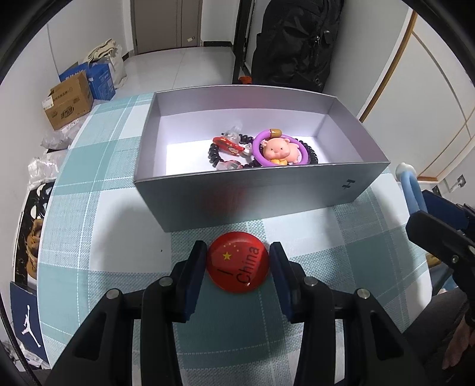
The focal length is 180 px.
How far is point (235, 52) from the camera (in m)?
1.50
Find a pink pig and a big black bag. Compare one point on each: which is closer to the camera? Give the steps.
Pink pig: at (278, 149), depth: about 14.6 cm
Big black bag: at (287, 53), depth: about 31.4 cm
Comparison: 14.6 < 31.4
Closer: pink pig
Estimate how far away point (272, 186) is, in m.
0.10
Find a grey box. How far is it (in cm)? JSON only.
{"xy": [187, 194], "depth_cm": 9.2}
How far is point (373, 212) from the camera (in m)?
0.16
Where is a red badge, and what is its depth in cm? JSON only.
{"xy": [238, 257], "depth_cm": 11.2}
